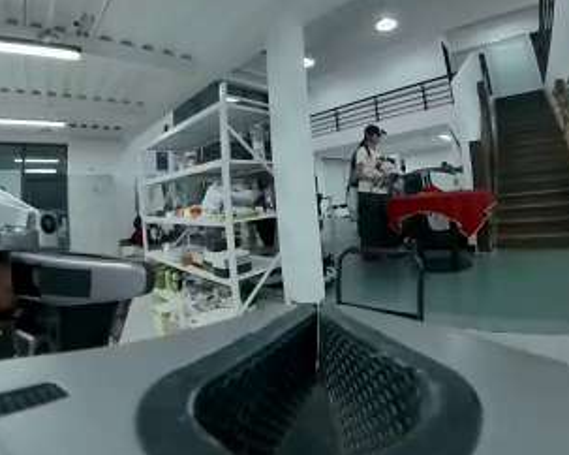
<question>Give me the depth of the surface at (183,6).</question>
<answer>It's roughly 199.3 cm from the lens.</answer>
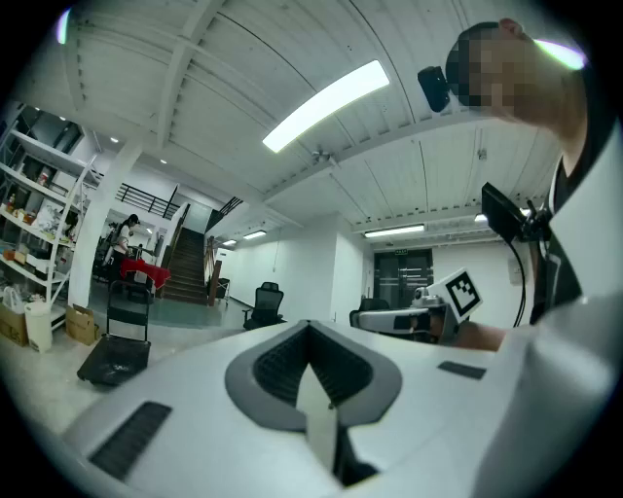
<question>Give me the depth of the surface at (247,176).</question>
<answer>It's roughly 230.3 cm from the lens.</answer>
